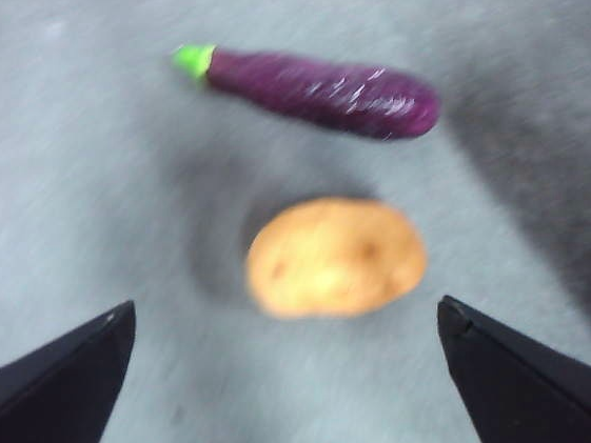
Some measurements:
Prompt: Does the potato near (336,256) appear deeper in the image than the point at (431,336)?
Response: Nope.

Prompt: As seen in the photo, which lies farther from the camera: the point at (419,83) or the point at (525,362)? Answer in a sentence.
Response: Comparing how far the point at (419,83) and the point at (525,362) are from the camera, the farther is the point at (419,83).

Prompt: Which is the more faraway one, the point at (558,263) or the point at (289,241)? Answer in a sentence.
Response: Of the point at (558,263) and the point at (289,241), the more remote from the camera is the point at (558,263).

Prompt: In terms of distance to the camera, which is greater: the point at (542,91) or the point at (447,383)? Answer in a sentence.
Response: Comparing how far the point at (542,91) and the point at (447,383) are from the camera, the farther is the point at (542,91).

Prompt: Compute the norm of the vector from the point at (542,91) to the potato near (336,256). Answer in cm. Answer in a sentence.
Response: The actual distance between the point at (542,91) and the potato near (336,256) is close to 20.5 centimeters.

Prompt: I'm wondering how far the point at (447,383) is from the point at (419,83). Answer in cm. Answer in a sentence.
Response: The Euclidean distance from the point at (419,83) to the point at (447,383) measures 17.7 centimeters.

